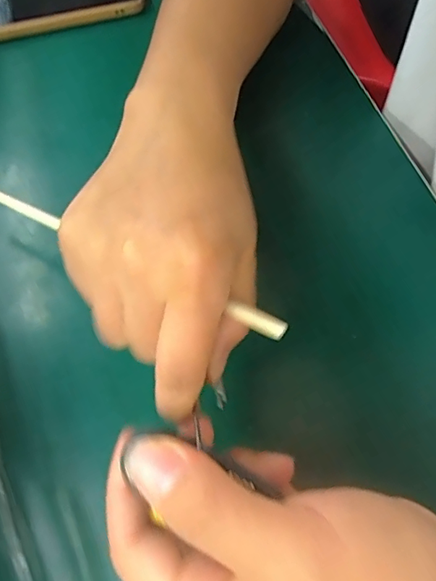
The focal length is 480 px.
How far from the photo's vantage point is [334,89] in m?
0.342

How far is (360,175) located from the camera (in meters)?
0.370

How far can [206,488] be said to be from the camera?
0.132 meters

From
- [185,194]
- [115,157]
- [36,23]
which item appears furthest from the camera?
[36,23]

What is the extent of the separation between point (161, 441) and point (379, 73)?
27.61 inches

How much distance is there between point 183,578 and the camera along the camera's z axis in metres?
0.145

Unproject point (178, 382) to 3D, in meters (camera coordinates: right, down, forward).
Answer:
(-0.014, 0.030, 0.165)

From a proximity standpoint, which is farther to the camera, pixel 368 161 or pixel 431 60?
pixel 368 161

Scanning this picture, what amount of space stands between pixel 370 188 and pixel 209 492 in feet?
0.977

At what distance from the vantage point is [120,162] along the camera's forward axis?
18.6 cm

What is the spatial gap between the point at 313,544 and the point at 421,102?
27.6 cm

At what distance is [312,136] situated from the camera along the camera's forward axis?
0.359m

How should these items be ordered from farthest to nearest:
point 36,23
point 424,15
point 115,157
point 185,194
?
point 36,23 > point 424,15 > point 115,157 > point 185,194

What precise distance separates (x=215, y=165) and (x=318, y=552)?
0.415 ft

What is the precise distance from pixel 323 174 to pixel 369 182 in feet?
0.114

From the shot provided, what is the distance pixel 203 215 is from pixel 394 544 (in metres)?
0.107

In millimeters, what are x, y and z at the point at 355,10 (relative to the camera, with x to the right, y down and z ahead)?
(179, -369, 615)

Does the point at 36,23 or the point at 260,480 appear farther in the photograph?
the point at 36,23

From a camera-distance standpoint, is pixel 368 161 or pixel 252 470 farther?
pixel 368 161

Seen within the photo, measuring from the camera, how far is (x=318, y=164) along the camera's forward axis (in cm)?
36.9

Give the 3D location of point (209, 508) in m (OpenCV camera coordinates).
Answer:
(-0.003, 0.056, 0.130)

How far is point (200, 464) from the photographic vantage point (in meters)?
0.138

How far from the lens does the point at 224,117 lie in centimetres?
19.6
